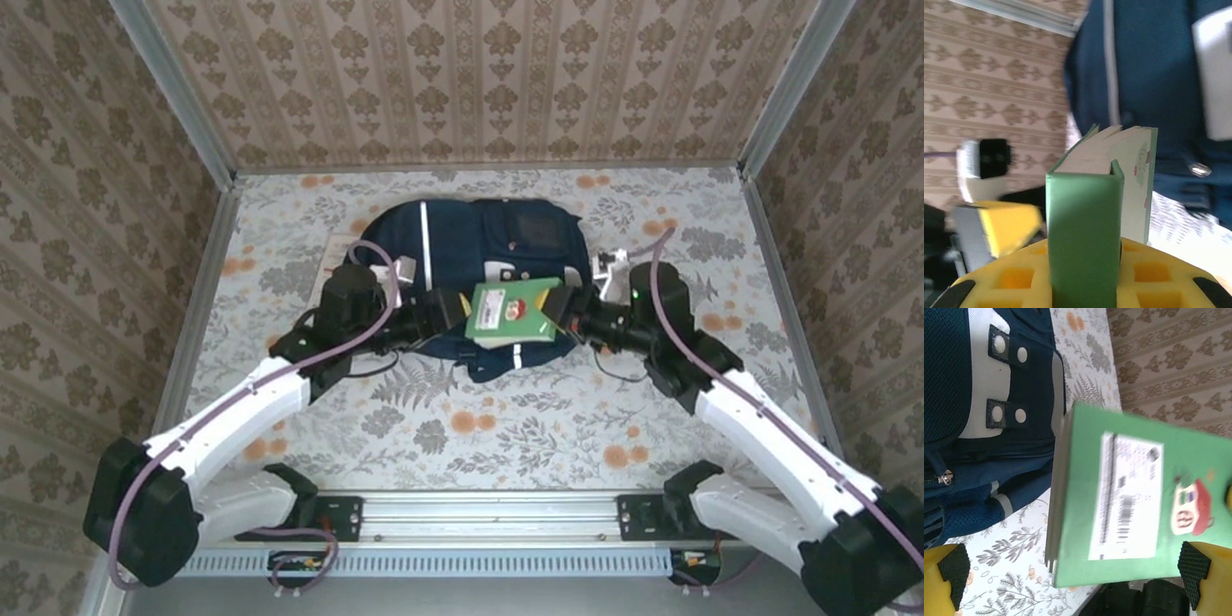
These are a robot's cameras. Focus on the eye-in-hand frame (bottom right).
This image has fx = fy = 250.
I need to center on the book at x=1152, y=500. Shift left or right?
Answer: right
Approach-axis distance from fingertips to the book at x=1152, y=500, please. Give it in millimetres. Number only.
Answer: 43
